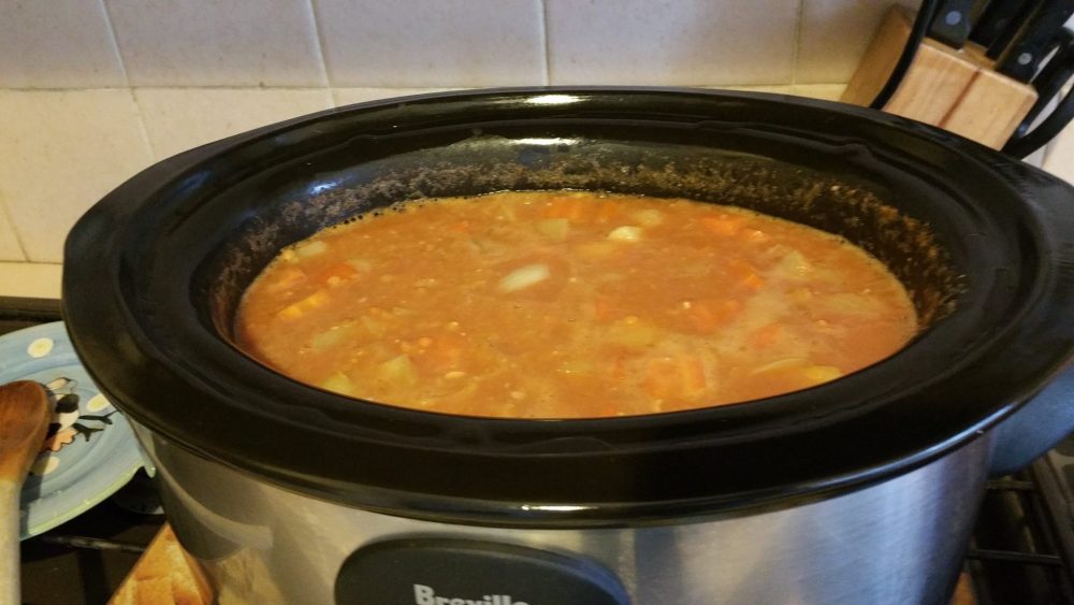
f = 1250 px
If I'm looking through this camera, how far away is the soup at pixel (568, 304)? Estimated at 49.1 cm.
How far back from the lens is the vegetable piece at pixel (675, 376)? Approximately 43.9 cm.
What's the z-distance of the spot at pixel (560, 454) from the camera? That's 33.2 cm.
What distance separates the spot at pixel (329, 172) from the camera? Roughly 52.6 cm from the viewpoint.
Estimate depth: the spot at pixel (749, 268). It's roughly 50.9 cm from the lens.
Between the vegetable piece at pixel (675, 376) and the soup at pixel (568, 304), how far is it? About 6.8 cm apart.
